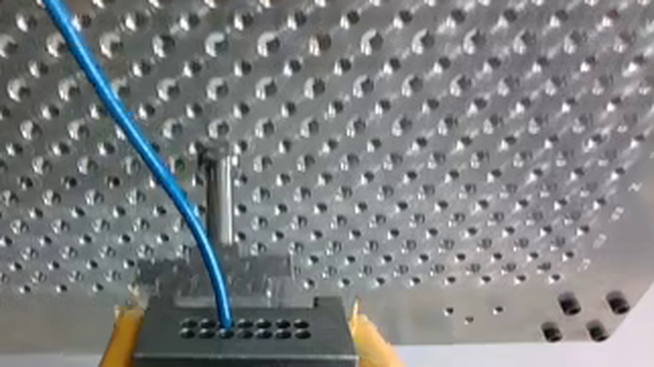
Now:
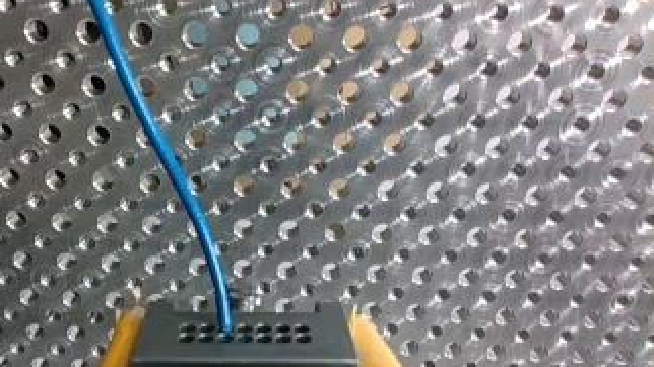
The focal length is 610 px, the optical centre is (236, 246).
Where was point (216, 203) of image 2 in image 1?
[186, 62]
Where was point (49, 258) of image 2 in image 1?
[12, 127]
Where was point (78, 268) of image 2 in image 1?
[44, 136]
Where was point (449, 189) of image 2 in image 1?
[435, 39]
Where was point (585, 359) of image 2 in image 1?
[549, 194]
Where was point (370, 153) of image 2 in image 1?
[354, 2]
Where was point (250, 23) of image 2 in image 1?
out of view
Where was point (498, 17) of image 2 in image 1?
out of view
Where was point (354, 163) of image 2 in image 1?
[336, 14]
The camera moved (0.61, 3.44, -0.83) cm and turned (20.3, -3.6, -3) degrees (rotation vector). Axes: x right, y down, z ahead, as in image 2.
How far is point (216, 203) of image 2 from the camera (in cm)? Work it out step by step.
In image 1: (186, 62)
Lens distortion: small
Corrected for the turn = (186, 62) rotated by (-20.3, 3.6, 3) degrees = (230, 282)
Disparity in y = 282 − 203 = 79 px
Pixels from centre = 282 − 246 = 36 px
Depth = (focal length × move down − pixels from centre × move ahead) ÷ disparity = (610 × 3.44 − 36 × (-0.83)) ÷ 79 = (2098.4 − (-29.88)) ÷ 79 = 2128.28 ÷ 79 = 26.9 cm
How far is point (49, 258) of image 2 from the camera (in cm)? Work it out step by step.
In image 1: (12, 127)
Lens distortion: small
Corrected for the turn = (12, 127) rotated by (-20.3, 3.6, 3) degrees = (57, 335)
Disparity in y = 335 − 258 = 77 px
Pixels from centre = 335 − 246 = 89 px
Depth = (focal length × move down − pixels from centre × move ahead) ÷ disparity = (610 × 3.44 − 89 × (-0.83)) ÷ 77 = (2098.4 − (-73.87)) ÷ 77 = 2172.27 ÷ 77 = 28.2 cm
